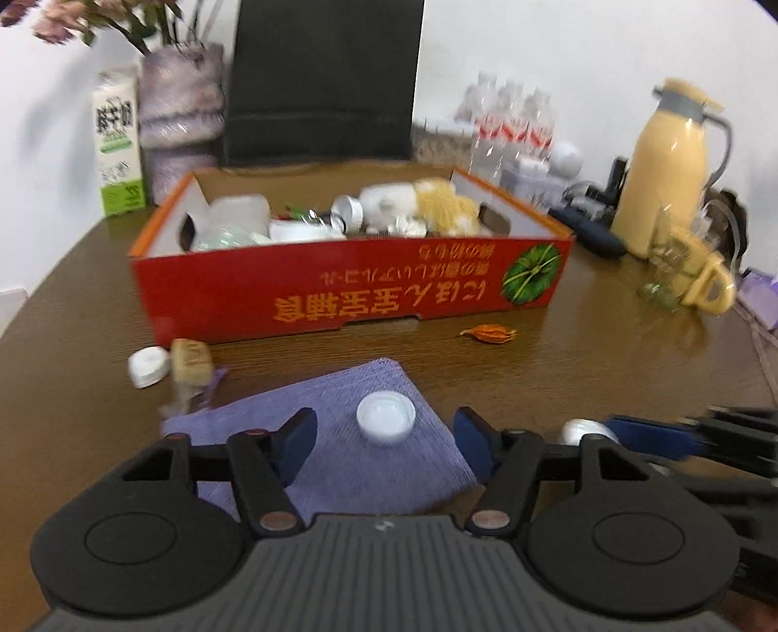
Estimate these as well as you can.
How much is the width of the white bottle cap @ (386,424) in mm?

~30 mm

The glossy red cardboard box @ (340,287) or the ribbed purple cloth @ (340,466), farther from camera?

The glossy red cardboard box

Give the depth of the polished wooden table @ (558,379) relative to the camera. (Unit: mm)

~231 mm

